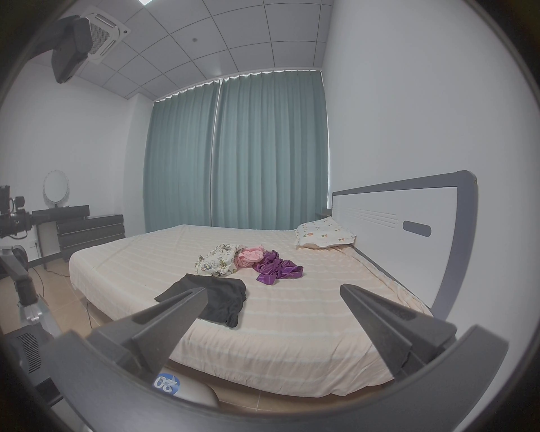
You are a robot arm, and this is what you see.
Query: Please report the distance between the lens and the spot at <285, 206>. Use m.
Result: 2.01
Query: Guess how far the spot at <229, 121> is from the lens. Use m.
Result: 1.95
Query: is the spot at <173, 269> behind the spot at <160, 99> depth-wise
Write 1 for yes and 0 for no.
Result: 0
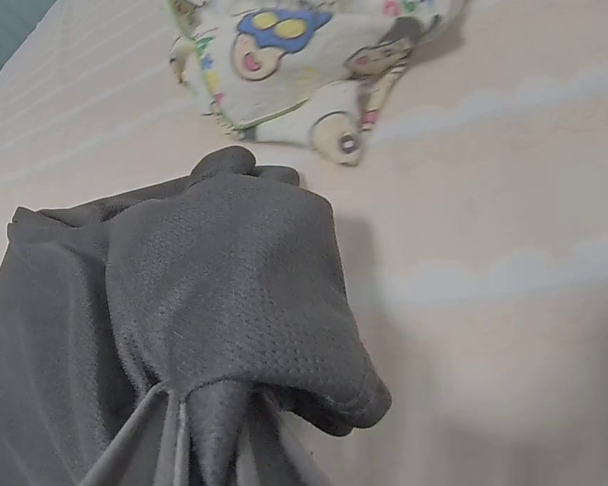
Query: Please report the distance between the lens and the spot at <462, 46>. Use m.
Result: 0.18
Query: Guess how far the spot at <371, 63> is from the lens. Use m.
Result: 0.17
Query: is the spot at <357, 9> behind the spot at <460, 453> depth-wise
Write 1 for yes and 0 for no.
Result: 1
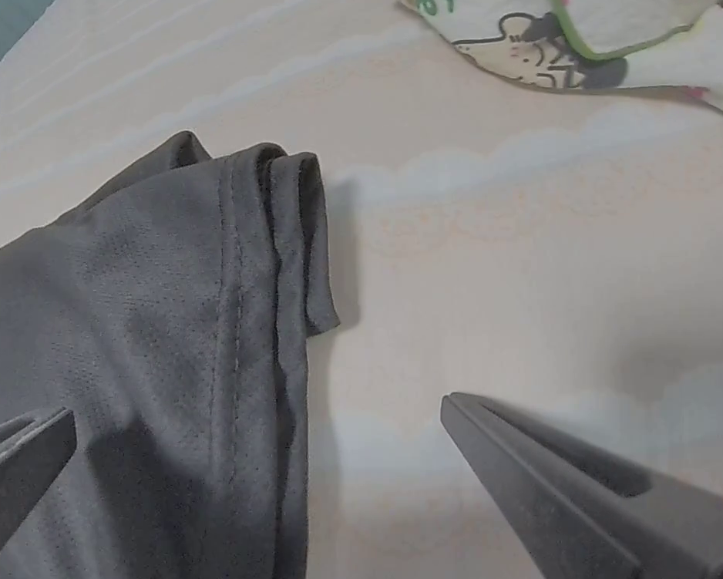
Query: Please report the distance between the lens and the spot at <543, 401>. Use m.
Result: 0.09
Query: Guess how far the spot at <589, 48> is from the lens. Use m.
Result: 0.10
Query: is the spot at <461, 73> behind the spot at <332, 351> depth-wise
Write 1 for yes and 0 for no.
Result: 1
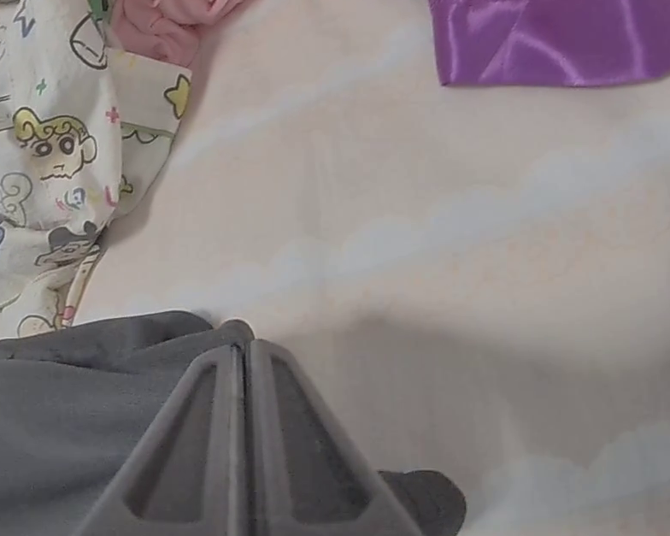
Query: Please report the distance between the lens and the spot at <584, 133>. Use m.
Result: 0.12
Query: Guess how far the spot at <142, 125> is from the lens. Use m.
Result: 0.20
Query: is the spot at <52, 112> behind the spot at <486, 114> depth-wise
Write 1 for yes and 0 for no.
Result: 1
